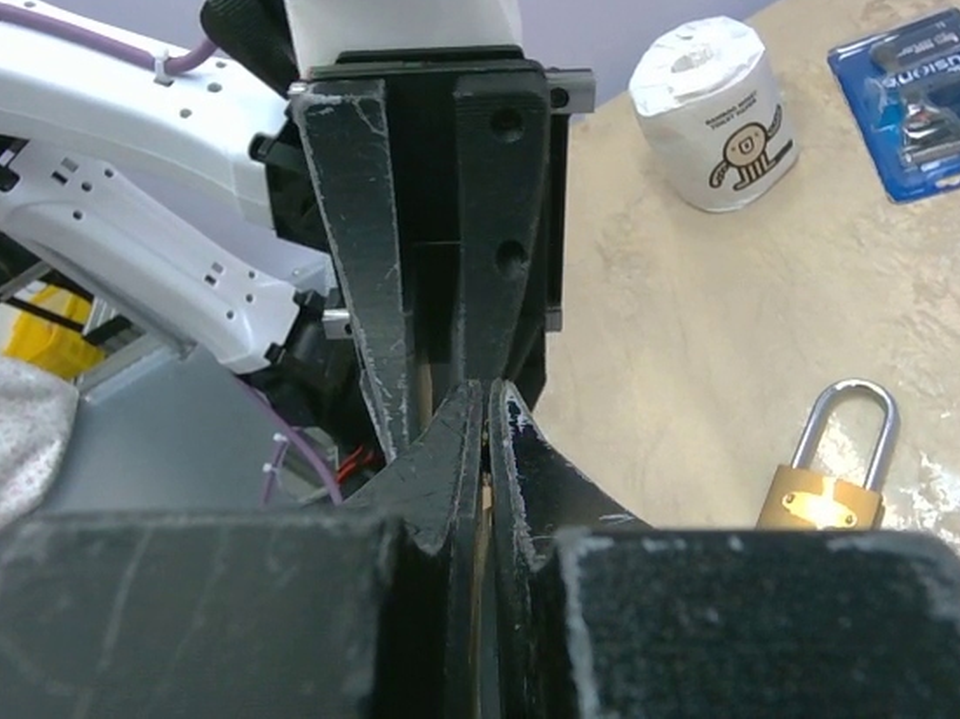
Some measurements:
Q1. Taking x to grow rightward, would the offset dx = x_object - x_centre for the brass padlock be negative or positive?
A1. positive

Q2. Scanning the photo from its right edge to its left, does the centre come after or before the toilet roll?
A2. after

